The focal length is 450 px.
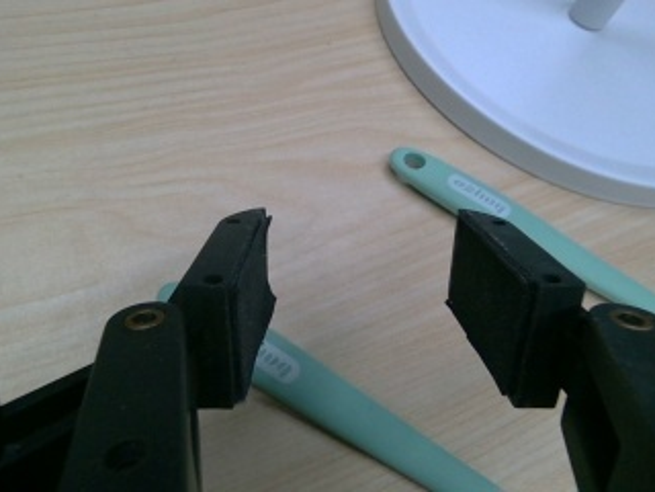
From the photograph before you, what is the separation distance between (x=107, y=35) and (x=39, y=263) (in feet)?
0.33

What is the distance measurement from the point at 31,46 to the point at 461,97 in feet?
0.55

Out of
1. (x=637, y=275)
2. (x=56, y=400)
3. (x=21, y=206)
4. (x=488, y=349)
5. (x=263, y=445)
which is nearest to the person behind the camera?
(x=56, y=400)

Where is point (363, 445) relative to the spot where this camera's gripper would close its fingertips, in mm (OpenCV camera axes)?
(-1, 51, 6)

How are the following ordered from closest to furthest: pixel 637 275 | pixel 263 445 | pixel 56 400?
pixel 56 400 → pixel 263 445 → pixel 637 275

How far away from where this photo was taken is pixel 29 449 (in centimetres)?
6.1

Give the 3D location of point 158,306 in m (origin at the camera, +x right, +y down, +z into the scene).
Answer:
(-0.028, 0.010, 0.074)

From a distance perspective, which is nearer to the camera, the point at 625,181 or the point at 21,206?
the point at 21,206

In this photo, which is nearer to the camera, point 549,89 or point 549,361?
point 549,361

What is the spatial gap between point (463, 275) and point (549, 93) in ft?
0.42

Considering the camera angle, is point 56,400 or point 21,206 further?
point 21,206

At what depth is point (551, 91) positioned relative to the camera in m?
0.19

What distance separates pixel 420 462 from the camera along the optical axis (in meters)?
0.12

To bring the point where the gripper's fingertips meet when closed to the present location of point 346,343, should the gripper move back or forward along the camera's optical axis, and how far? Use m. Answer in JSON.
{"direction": "forward", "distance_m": 0.022}

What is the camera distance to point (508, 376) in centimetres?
8.2

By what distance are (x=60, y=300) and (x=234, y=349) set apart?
3.04 inches

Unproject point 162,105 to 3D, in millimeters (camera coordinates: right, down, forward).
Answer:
(-61, -52, 165)

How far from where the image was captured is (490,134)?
176 mm

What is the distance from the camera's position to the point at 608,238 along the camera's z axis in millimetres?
169

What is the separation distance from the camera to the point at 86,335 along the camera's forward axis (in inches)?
4.85

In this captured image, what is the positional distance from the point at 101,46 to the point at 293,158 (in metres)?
0.09

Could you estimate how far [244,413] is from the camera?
120mm

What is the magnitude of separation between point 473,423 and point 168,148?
0.438 ft

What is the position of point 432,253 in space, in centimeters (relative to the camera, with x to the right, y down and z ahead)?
(3.6, 0.2, 15.3)

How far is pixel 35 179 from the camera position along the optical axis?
0.14 m

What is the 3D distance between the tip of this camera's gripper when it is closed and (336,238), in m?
0.04

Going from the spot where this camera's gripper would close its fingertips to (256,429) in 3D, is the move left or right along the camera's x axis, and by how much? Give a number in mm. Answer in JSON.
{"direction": "left", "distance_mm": 30}
